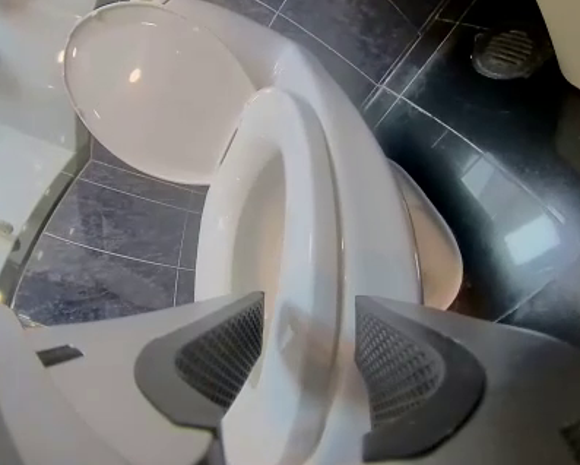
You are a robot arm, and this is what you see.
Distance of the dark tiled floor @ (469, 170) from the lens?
From the look of it, the dark tiled floor @ (469, 170) is 36.8 cm from the camera.
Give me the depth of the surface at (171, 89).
The camera sees the surface at (171, 89) at a depth of 33.9 cm.
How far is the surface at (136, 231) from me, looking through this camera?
The distance between the lens and the surface at (136, 231) is 62.4 cm.
